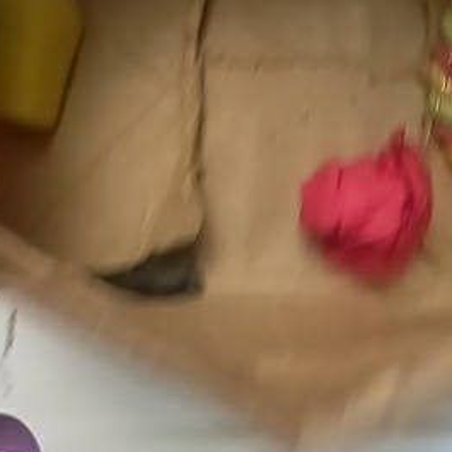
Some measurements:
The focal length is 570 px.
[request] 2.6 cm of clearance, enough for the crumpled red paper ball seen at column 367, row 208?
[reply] no
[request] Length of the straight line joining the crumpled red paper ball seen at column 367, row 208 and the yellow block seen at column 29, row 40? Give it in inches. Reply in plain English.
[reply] The distance separating the crumpled red paper ball seen at column 367, row 208 and the yellow block seen at column 29, row 40 is roughly 5.9 in.
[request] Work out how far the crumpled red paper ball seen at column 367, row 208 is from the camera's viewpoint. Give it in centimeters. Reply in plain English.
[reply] Looking through the camera, the crumpled red paper ball seen at column 367, row 208 is about 21.4 cm away.
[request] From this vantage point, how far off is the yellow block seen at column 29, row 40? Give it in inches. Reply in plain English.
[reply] From where the picture was taken, the yellow block seen at column 29, row 40 is about 8.7 in away.
